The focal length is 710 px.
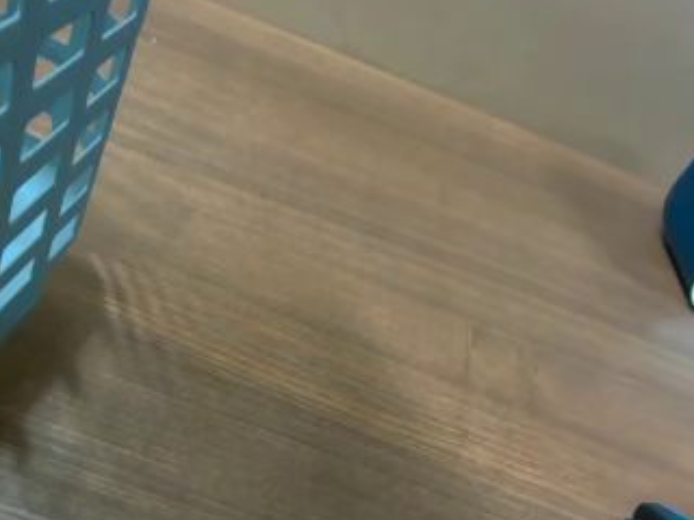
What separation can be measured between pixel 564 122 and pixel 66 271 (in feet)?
1.462

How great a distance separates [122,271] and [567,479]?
0.737 ft

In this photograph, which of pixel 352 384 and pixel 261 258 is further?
pixel 261 258

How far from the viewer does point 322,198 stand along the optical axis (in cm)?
42.5

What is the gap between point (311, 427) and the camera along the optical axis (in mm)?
293

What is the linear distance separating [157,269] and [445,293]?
0.162 meters

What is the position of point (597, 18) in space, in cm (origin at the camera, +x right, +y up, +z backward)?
(18.5, 18.0, -56.0)

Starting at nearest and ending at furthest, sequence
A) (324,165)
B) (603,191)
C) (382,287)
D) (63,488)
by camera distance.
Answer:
(63,488) < (382,287) < (324,165) < (603,191)

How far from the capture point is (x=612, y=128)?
1.993 ft

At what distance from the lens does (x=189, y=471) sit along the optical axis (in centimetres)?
25.6

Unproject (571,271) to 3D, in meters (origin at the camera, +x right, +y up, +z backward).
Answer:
(0.141, -0.008, -0.466)

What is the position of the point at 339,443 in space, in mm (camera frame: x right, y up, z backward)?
(-4, -77, -293)

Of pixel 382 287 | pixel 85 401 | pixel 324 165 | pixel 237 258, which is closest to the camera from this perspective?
pixel 85 401

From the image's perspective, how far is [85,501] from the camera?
23.1 centimetres

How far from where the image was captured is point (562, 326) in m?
0.419

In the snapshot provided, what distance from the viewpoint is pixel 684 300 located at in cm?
49.2

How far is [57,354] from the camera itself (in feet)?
0.887

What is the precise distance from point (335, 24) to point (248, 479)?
0.424m

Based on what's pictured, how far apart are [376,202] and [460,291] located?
3.17 inches

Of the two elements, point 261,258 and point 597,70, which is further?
point 597,70

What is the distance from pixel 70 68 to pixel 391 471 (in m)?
0.201

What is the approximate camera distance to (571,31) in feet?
1.862
